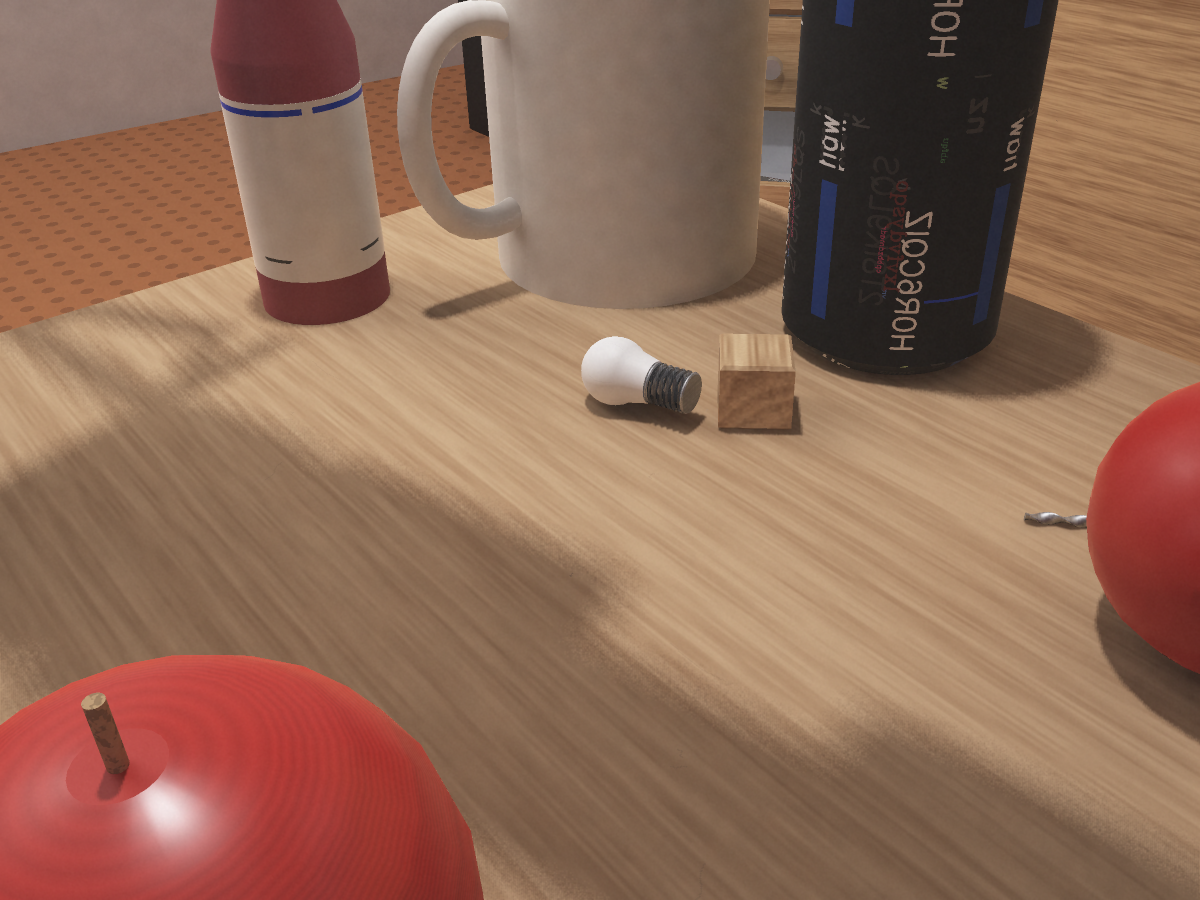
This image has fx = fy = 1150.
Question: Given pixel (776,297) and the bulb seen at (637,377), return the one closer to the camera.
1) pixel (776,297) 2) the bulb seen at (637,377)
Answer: 2

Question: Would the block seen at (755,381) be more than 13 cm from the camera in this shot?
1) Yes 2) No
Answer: 1

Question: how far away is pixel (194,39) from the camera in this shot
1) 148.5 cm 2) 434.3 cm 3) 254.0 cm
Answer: 3

